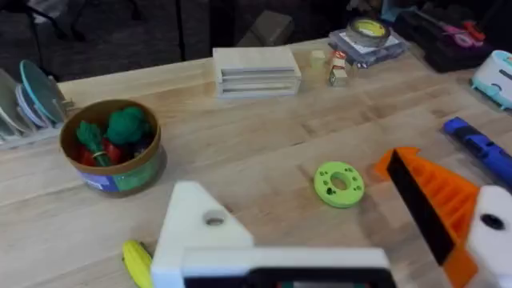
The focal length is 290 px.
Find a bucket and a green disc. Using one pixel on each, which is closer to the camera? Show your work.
Bucket: at (122, 179), depth: about 42.9 cm
Green disc: at (340, 198), depth: about 49.8 cm
Comparison: 42.9 < 49.8
Answer: bucket
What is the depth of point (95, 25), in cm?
223.2
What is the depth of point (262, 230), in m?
0.468
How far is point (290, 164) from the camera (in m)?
0.554
